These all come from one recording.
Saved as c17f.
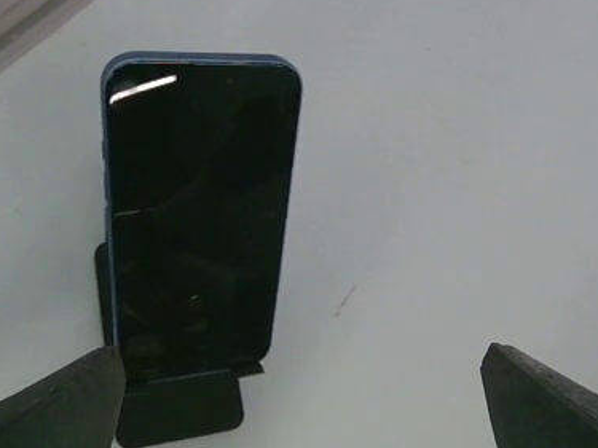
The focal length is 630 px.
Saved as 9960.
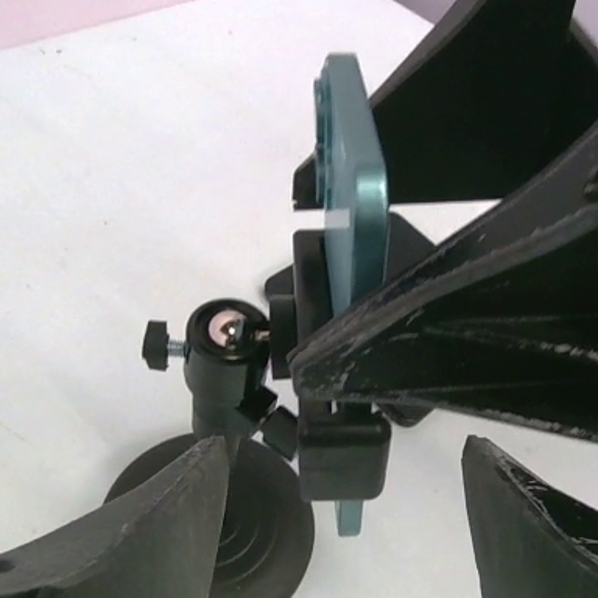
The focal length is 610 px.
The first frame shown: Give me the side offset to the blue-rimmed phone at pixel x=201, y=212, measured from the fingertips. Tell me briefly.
Estimate: 1.6 in to the left.
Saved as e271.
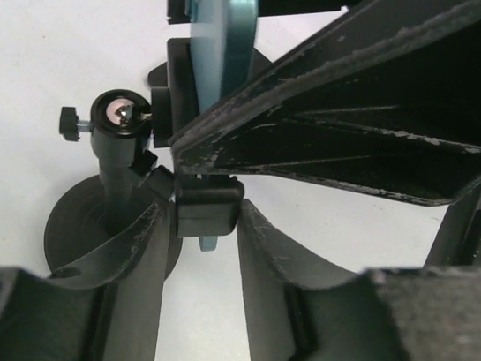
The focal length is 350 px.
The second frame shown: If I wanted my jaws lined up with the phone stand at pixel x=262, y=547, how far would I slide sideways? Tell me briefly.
Around 1.8 in to the left.
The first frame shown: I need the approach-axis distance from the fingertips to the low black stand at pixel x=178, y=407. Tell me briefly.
3.2 in along the approach axis.
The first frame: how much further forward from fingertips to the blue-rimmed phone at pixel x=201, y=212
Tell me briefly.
The blue-rimmed phone at pixel x=201, y=212: 3.7 in.
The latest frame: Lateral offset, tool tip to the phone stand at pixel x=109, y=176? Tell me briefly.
Roughly 2.3 in to the left.
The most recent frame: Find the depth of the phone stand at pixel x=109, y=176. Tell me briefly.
The phone stand at pixel x=109, y=176 sits about 8.5 in away.
